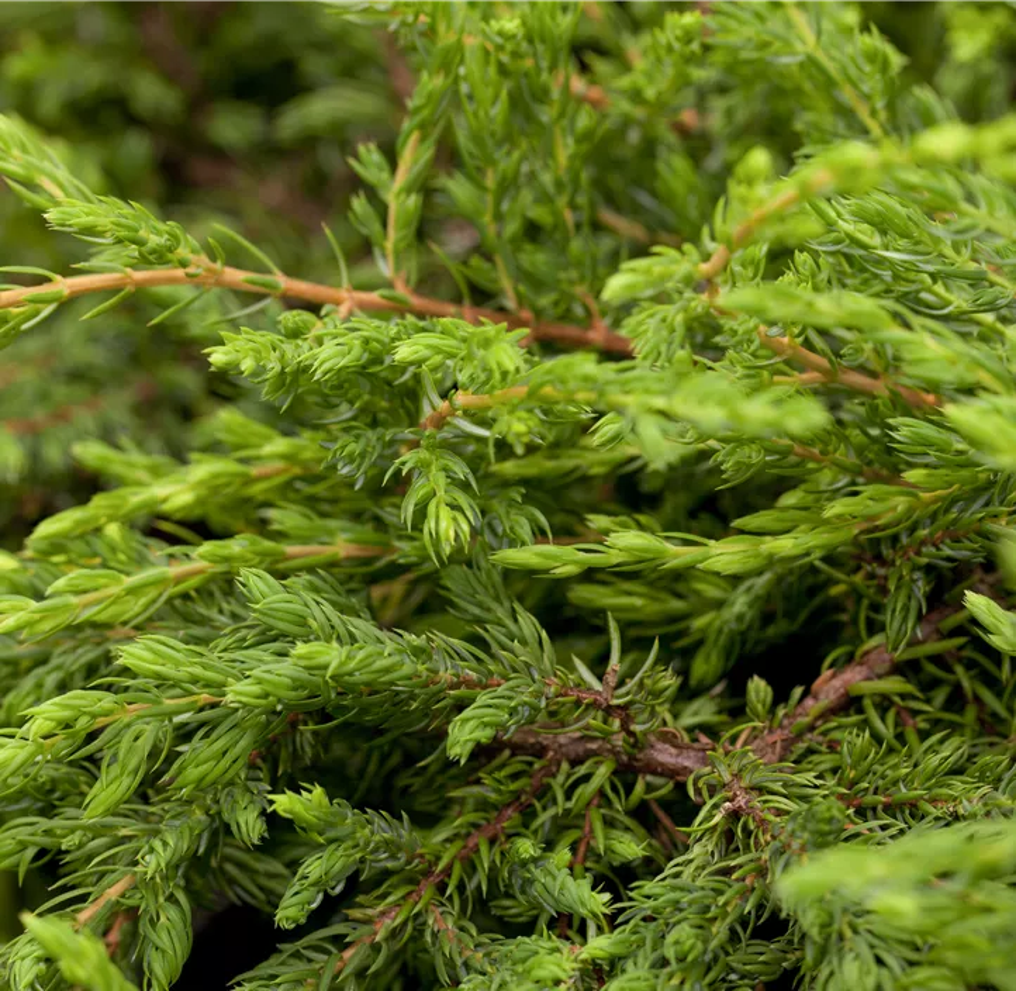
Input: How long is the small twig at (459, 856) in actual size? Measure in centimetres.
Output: 7.2 centimetres
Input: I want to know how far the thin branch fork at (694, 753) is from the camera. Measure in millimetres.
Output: 332 millimetres
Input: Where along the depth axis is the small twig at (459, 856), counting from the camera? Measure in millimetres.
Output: 325 millimetres
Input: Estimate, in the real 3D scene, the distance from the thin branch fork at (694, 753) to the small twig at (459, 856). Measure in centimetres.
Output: 5.6 centimetres
